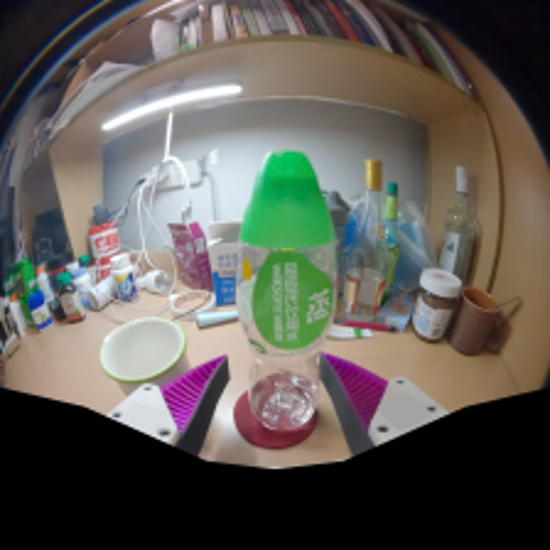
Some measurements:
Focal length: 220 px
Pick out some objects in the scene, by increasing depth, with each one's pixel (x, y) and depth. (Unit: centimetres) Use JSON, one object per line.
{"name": "green capped plastic bottle", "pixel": [286, 290], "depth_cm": 11.1}
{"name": "red round coaster", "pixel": [246, 423], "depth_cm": 18.1}
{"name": "white bowl", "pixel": [143, 349], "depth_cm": 20.4}
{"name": "brown jar with white lid", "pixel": [438, 300], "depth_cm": 25.8}
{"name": "glass bottle with gold cap", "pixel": [364, 283], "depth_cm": 33.4}

